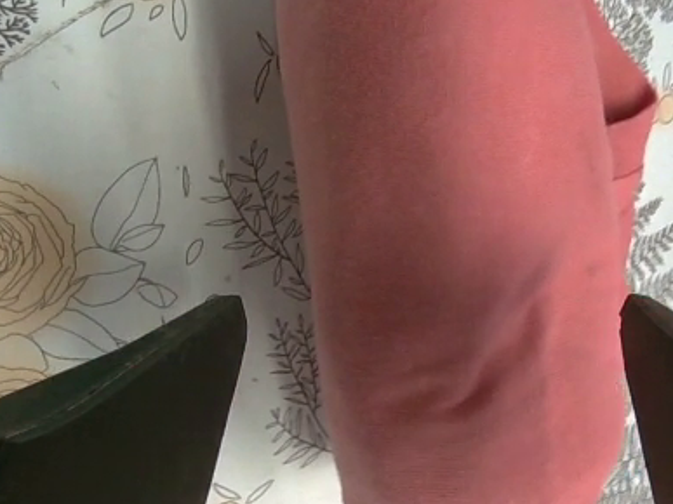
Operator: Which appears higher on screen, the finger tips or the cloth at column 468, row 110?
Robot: The cloth at column 468, row 110 is higher in the camera image.
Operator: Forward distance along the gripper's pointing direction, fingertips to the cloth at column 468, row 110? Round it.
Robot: 2 cm along the approach axis.
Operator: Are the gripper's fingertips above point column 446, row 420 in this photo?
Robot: Yes.
